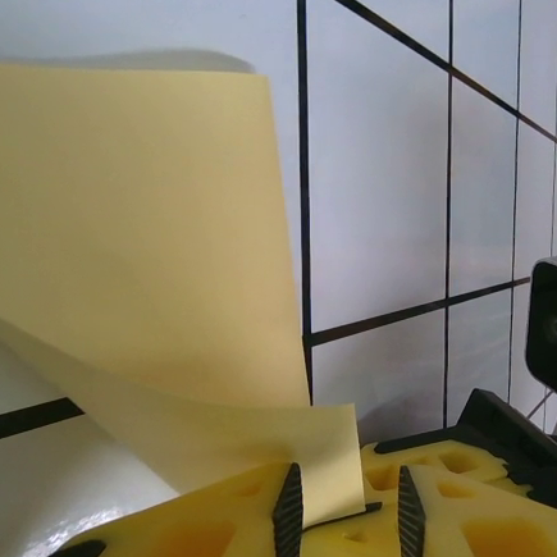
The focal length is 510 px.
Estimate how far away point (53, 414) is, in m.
0.088
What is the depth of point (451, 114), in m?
0.218
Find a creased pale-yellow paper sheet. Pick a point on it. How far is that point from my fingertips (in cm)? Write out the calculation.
Where the fingertips would meet: at (350, 487), depth ≈ 9.4 cm
Creased pale-yellow paper sheet: at (110, 219), depth ≈ 9.5 cm
Forward = object depth − fingertip depth = 9.5 − 9.4 = 0.1 cm
Right of the fingertips ≈ -4.5 cm
Down from the fingertips ≈ -5.0 cm
Straight-line distance = √(forward² + right² + down²) = √(0.1² + (-4.5)² + (-5.0)²) = 6.7 cm
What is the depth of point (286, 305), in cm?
13.7
